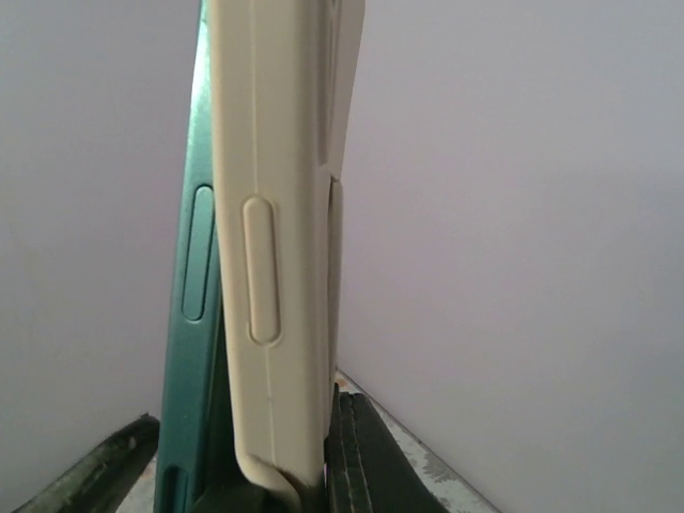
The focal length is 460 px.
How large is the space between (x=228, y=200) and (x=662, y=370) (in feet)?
1.344

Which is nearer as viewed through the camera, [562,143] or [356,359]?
[562,143]

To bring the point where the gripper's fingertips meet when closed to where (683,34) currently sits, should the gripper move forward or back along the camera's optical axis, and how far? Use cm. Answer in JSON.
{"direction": "forward", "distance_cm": 19.8}

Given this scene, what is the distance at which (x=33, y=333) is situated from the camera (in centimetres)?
65.6

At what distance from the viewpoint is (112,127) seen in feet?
2.102

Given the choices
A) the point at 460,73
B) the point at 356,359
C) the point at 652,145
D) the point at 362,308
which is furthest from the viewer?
the point at 356,359

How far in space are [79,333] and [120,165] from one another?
0.274 m

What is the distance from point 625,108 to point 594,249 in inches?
4.34

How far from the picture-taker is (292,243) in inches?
2.48

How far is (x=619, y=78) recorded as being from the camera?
331 mm

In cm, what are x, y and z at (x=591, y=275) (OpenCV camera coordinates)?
(20.5, 1.6, 39.3)

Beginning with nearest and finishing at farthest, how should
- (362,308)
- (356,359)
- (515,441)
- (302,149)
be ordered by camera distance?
(302,149) < (515,441) < (362,308) < (356,359)

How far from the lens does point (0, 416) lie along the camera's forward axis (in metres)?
0.661

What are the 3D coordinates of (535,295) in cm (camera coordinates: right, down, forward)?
(18.2, 3.7, 44.8)

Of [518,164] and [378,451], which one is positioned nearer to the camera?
[378,451]

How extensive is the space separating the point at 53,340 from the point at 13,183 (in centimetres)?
24.4

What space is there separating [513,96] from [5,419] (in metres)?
0.818

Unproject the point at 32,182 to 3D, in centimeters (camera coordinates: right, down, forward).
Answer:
(-43.2, -10.4, 60.5)

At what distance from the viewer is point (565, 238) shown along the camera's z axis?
0.405 m

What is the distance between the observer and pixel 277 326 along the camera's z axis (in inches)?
2.54

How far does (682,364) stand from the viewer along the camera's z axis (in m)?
0.351

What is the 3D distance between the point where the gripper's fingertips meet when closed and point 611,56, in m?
0.349

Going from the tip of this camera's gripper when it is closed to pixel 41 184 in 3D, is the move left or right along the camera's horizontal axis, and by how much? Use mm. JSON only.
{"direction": "left", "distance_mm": 418}

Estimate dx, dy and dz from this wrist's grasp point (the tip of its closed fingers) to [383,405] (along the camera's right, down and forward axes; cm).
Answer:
(7.6, 22.4, 70.8)

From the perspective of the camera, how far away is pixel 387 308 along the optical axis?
69.7 centimetres

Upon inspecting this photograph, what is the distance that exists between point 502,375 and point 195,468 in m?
0.497

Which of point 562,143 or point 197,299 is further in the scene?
point 562,143
